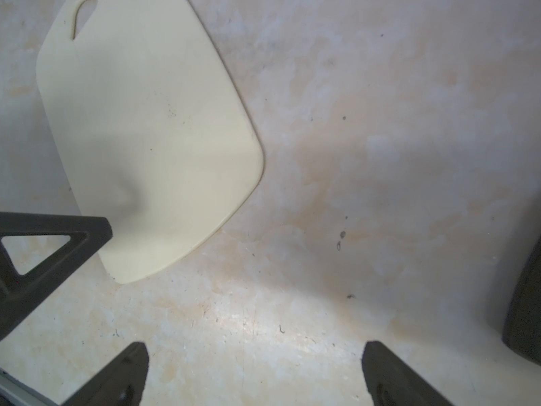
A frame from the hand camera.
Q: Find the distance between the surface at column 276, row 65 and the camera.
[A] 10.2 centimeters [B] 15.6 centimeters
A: [B] 15.6 centimeters
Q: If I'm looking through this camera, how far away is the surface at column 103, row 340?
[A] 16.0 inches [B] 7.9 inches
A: [B] 7.9 inches
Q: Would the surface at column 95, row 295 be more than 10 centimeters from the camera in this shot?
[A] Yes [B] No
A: [A] Yes
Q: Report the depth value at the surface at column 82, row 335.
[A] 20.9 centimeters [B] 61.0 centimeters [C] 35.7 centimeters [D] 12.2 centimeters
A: [A] 20.9 centimeters
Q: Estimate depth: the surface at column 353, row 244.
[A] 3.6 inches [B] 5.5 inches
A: [B] 5.5 inches
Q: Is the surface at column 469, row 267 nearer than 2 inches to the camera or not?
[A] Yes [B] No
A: [B] No
